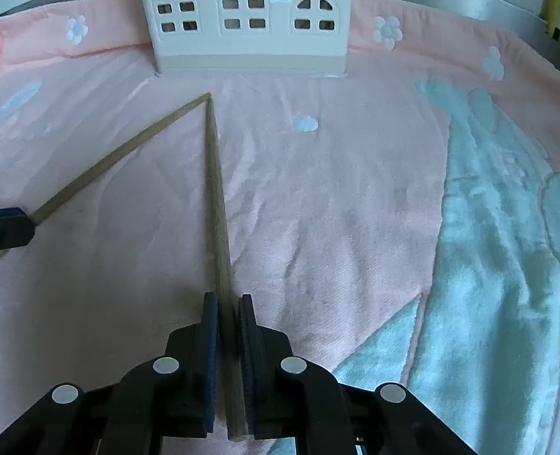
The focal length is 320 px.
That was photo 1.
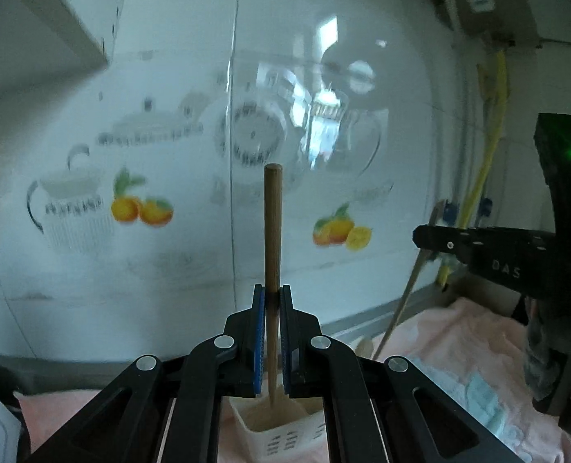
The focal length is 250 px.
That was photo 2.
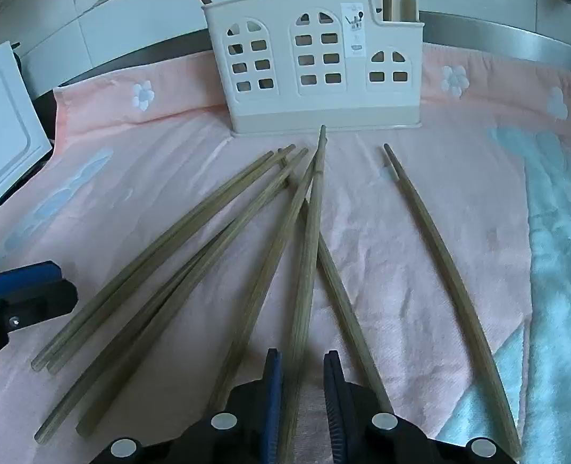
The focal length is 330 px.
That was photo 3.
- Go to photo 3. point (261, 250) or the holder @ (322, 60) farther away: the holder @ (322, 60)
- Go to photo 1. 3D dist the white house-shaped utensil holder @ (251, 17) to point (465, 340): 278 mm
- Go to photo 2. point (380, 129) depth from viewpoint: 304 mm
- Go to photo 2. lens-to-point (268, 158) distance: 256 mm
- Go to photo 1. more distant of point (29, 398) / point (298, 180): point (298, 180)
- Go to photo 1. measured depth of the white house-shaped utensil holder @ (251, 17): 238 mm
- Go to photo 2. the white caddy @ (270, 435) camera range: 184 mm
